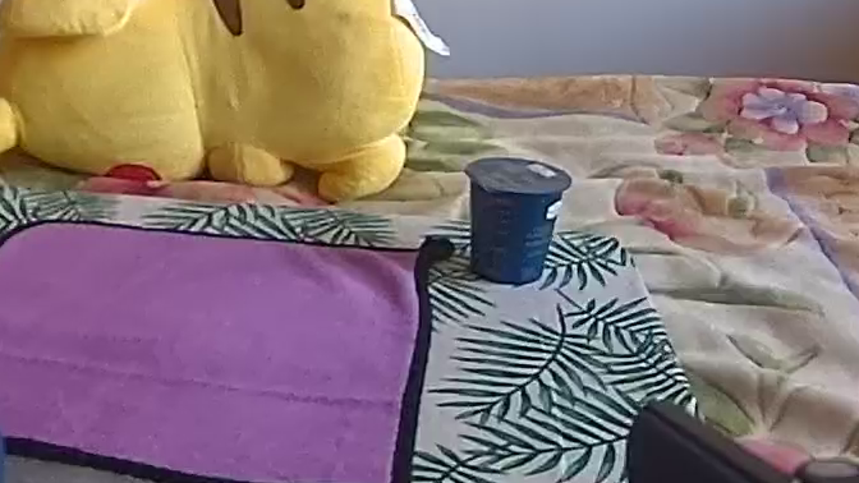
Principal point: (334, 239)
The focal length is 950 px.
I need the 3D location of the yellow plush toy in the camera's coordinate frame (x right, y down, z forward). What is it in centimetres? (-12.2, -11.6, 75.2)
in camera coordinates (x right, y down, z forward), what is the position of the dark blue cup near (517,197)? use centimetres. (11.5, 0.4, 54.8)
